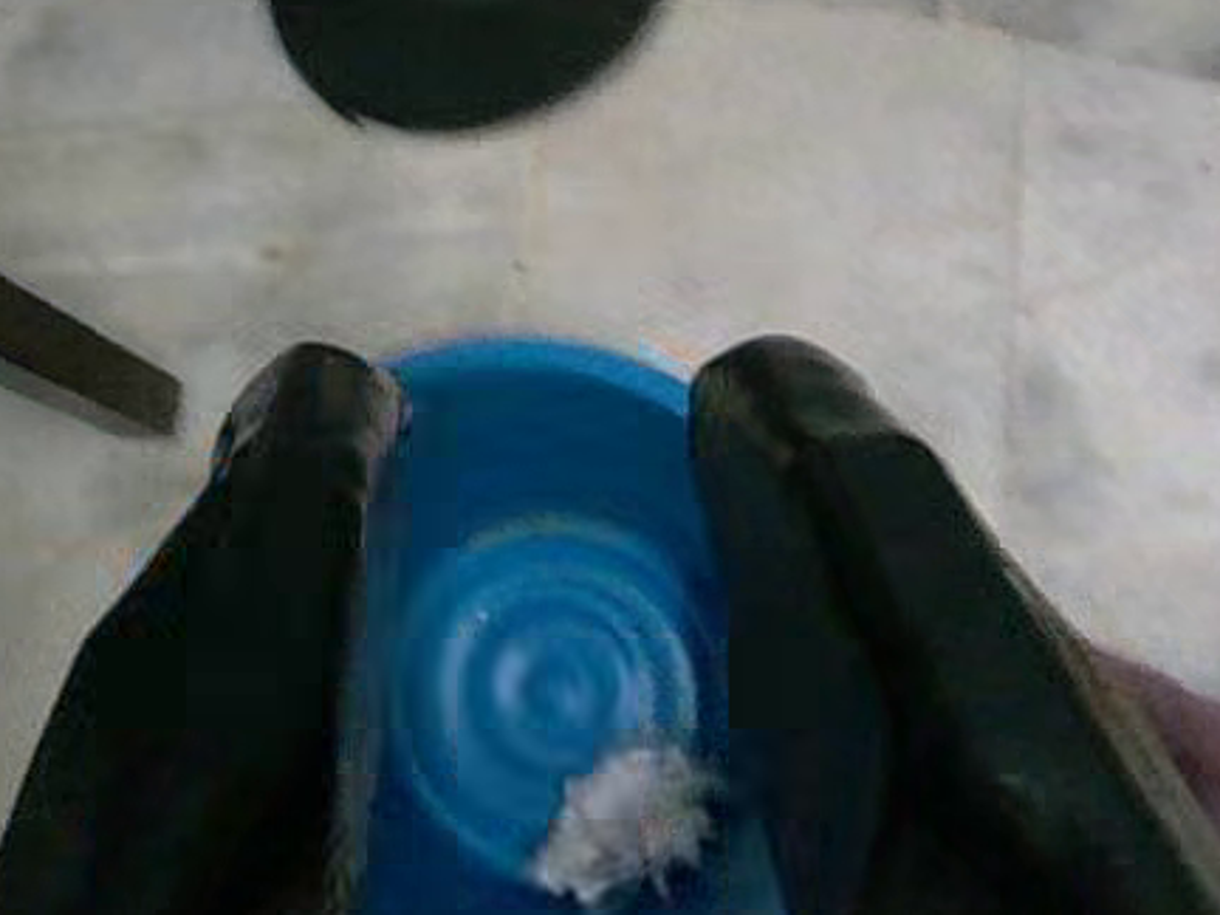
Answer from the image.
<question>For a two-finger grasp, how wide is the wad?</question>
<answer>7.3 cm</answer>
<question>What's the distance to the wad from the camera position?</question>
<answer>55.0 cm</answer>
